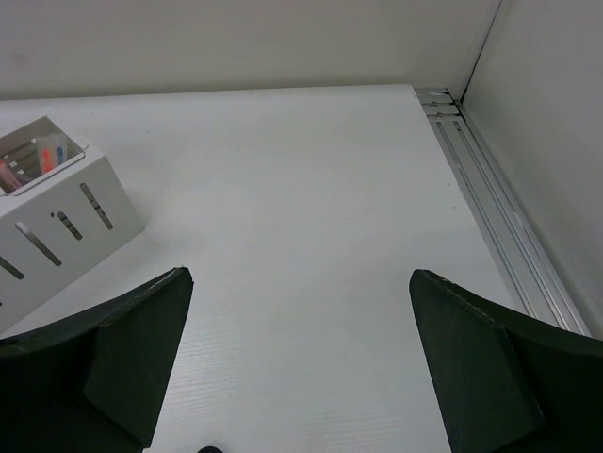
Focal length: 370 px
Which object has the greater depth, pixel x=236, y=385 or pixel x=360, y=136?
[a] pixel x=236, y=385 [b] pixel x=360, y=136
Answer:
[b]
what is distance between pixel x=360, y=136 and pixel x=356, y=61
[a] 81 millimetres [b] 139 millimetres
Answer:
[b]
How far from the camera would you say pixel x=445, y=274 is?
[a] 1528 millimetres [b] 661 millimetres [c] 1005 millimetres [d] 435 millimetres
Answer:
[d]
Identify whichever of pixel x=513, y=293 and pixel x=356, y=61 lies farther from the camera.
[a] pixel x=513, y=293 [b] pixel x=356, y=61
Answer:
[b]
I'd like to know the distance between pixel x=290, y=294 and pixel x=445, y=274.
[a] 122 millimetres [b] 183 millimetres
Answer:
[b]
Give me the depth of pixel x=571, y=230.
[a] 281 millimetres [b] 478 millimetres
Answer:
[b]
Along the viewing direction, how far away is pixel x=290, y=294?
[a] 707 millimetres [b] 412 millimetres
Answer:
[b]
